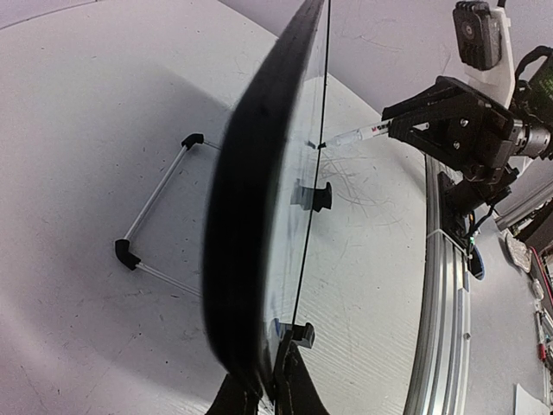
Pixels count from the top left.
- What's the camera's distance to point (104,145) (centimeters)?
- 24.9 centimeters
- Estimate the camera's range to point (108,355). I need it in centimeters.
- 16.0 centimeters
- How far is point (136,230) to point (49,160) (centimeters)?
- 10.9 centimeters
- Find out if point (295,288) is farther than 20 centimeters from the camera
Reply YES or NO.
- YES
